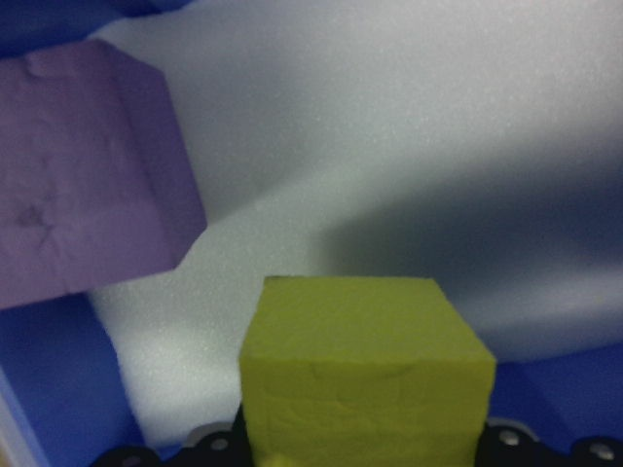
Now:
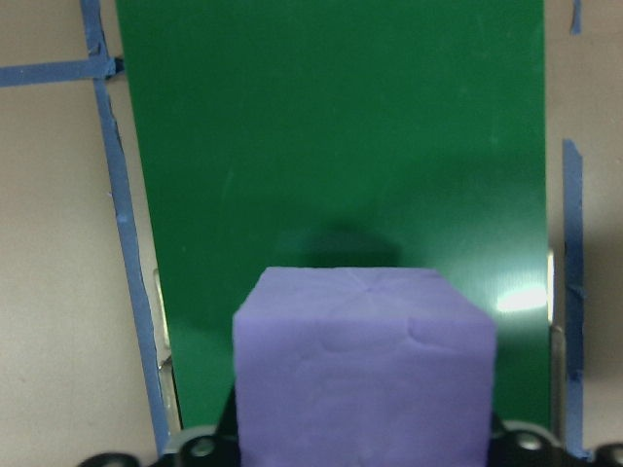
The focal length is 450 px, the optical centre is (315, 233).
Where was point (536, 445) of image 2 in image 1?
on the gripper
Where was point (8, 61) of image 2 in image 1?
out of view
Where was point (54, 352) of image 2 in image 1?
out of view
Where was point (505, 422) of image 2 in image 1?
on the gripper
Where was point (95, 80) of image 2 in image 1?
out of view
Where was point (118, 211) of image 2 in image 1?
out of view
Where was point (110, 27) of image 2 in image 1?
out of view
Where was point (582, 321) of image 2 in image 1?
out of view
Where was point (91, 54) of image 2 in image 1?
out of view
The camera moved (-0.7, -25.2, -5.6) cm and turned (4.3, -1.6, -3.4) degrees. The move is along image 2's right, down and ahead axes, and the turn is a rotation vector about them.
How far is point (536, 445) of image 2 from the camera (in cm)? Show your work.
Match in image 1: it moves with the camera, so can't triangulate
Depth: about 10.9 cm
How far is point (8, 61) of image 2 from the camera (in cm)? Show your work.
Match in image 1: out of view, so can't triangulate
Depth: about 23.5 cm
